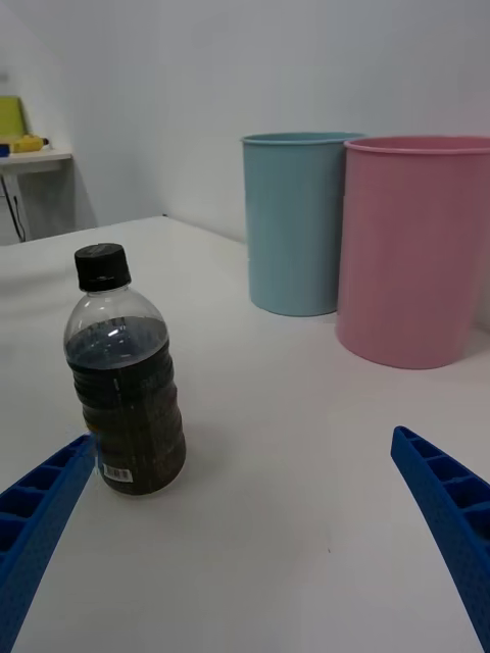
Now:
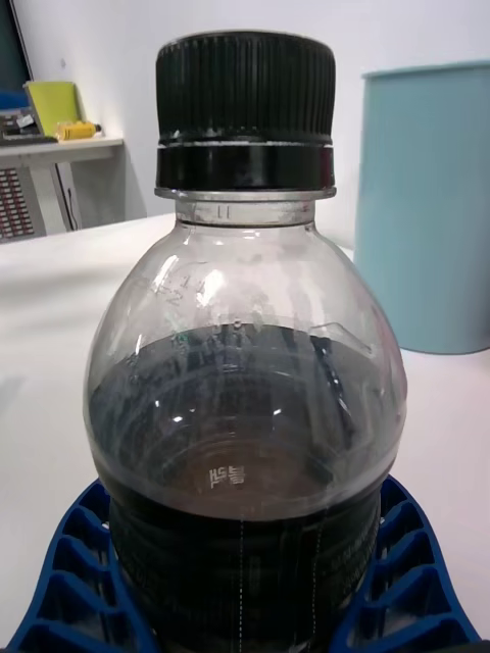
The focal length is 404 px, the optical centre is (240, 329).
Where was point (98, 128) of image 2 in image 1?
[46, 141]
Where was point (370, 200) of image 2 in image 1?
[252, 217]
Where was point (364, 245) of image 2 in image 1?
[252, 247]
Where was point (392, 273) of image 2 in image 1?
[268, 265]
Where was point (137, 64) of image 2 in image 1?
[82, 90]
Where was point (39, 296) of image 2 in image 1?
[17, 292]
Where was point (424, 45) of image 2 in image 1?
[294, 107]
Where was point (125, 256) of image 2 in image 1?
hidden
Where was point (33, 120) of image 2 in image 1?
out of view
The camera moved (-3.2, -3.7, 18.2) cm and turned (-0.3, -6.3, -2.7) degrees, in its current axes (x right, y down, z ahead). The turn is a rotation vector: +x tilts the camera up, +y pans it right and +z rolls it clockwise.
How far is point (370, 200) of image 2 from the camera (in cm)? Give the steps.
Same point in image 1: (252, 217)
Lens distortion: small
Corrected for the turn = (252, 217) rotated by (0.3, 6.3, 2.7) degrees = (302, 215)
Shift in x = 302 − 370 = -68 px
Pixels from centre = 302 − 240 = 62 px
Depth = (focal length × move right − pixels from centre × move ahead) / shift = (404 × (-3.2) − 62 × 18.2) / (-68) = (-1292.8 − 1128.4) / (-68) = -2421.2 / (-68) = 35.6 cm
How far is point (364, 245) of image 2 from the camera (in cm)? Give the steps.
Same point in image 1: (252, 247)
Lens distortion: small
Corrected for the turn = (252, 247) rotated by (0.3, 6.3, 2.7) degrees = (301, 246)
Shift in x = 301 − 364 = -63 px
Pixels from centre = 301 − 240 = 61 px
Depth = (focal length × move right − pixels from centre × move ahead) / shift = (404 × (-3.2) − 61 × 18.2) / (-63) = (-1292.8 − 1110.2) / (-63) = -2403 / (-63) = 38.1 cm
